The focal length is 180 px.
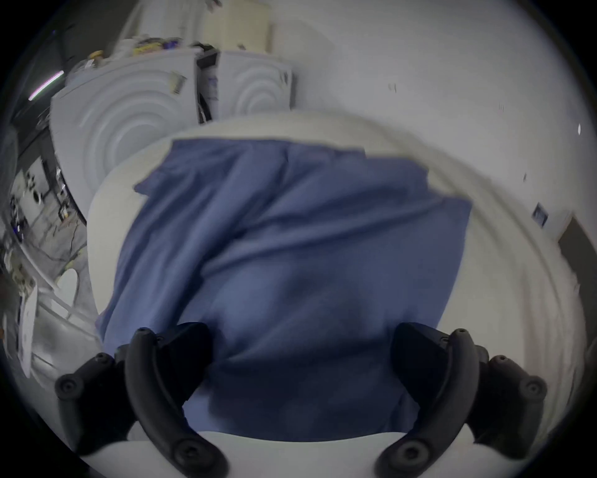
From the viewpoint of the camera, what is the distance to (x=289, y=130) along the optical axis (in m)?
0.34

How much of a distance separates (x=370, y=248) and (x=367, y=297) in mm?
48

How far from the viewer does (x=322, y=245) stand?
0.16m

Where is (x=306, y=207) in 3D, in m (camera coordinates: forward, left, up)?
(0.166, -0.007, 0.030)

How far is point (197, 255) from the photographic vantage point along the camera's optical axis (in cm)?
13.6

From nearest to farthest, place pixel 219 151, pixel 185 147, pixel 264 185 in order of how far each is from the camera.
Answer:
1. pixel 264 185
2. pixel 219 151
3. pixel 185 147

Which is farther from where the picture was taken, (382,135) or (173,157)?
(382,135)

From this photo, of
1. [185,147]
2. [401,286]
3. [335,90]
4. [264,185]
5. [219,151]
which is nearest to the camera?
[401,286]

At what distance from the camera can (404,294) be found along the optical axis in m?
0.13

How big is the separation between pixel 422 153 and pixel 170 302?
0.60m

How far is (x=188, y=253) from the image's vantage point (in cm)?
13.5

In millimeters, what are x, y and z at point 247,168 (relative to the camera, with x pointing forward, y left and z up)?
(185, 59, 81)

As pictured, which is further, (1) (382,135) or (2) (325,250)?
(1) (382,135)

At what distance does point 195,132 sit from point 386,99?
3.244 feet

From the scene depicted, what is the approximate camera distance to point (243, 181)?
0.17 m

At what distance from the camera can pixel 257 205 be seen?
16.7 cm

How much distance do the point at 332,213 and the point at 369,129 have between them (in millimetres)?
457

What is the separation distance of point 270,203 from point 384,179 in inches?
5.18

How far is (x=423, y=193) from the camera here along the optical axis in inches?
8.63

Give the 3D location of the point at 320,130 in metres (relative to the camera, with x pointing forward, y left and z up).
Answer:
(0.352, -0.050, 0.246)

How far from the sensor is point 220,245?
144 millimetres

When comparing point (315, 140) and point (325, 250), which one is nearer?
point (325, 250)

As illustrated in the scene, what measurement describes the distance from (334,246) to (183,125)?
72.9cm
